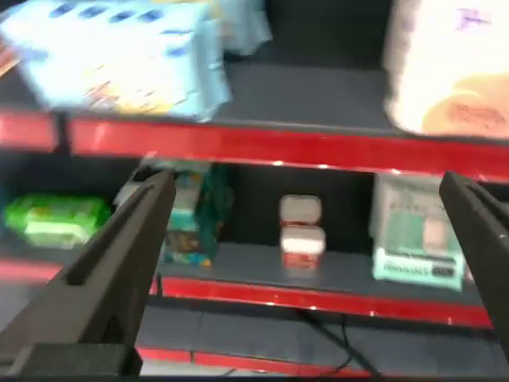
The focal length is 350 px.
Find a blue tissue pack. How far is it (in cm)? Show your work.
Position in the image: (120, 56)
Opposite edges: (22, 58), (222, 61)
Span in pixels = sqrt((222 - 22)^2 + (61 - 58)^2) = 200 px
Physical span: about 20.4 cm
Depth = focal length * physical span / span in pixels = 350 * 20.4 / 200 = 35.7 cm
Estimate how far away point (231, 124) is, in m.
0.39
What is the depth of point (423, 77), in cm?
33.5
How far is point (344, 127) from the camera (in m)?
0.39
